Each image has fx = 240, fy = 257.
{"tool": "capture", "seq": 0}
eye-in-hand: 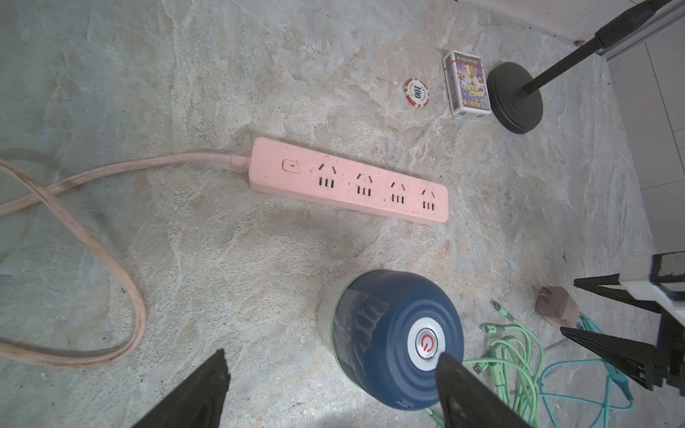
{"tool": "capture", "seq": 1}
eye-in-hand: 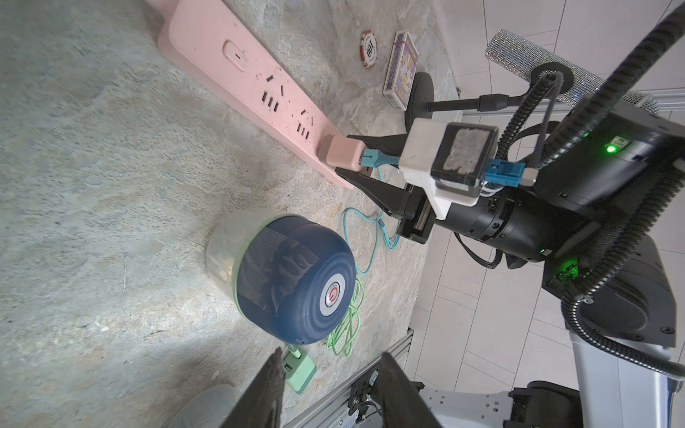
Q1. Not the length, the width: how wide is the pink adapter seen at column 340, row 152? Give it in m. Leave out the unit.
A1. 0.036

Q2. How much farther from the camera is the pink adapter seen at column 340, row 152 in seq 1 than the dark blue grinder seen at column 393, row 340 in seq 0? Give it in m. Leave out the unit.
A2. 0.113

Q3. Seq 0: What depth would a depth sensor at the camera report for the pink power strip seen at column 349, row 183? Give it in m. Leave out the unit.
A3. 0.243

